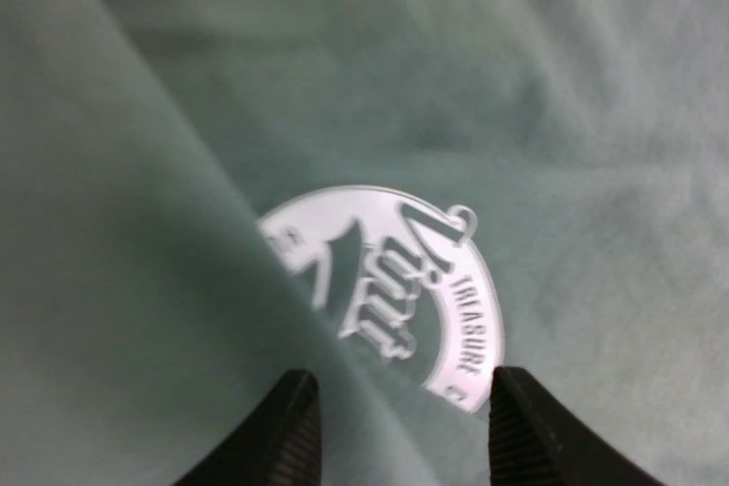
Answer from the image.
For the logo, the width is 4 cm.
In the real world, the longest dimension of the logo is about 7 cm.
